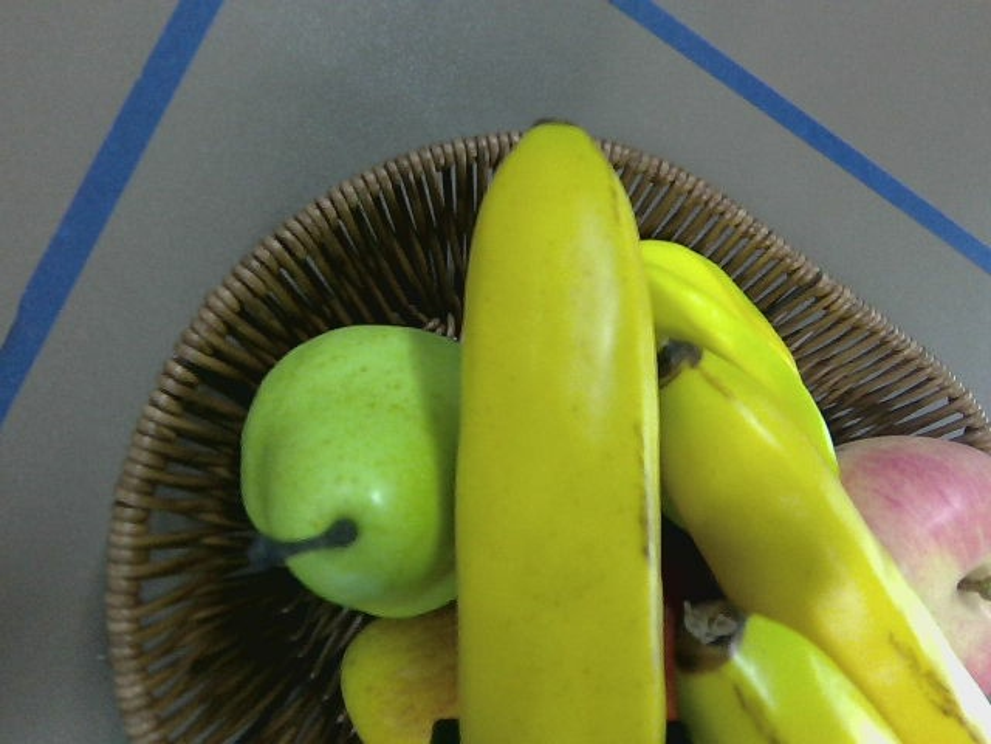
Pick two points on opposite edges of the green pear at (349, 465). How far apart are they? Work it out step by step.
Actual size ≈ 5.9 cm
Endpoints: (346, 605), (353, 327)
Apparent size = sqrt((353 - 346)^2 + (605 - 327)^2) = 278 px
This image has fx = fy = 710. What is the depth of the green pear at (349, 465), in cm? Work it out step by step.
Distance from the camera = focal length * actual size / apparent size = 710 * 5.9 / 278 = 15.1 cm
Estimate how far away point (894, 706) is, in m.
0.14
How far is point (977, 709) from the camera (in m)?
0.15
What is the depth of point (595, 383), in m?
0.11
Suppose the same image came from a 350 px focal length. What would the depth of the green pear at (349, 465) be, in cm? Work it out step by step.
Distance from the camera = focal length * actual size / apparent size = 350 * 5.9 / 278 = 7.4 cm
